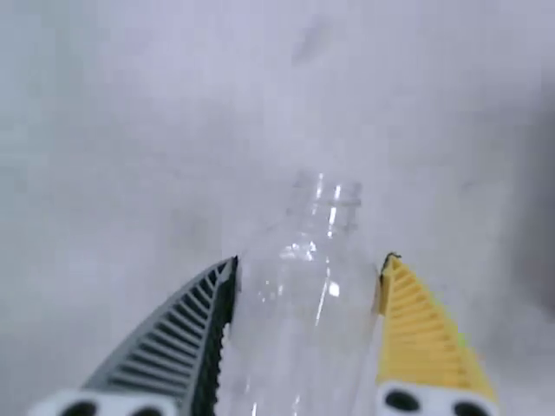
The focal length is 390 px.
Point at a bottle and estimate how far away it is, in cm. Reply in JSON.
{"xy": [305, 314], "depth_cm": 11.4}
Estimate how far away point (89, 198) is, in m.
0.17
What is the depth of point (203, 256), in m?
0.17
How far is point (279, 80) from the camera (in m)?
0.16
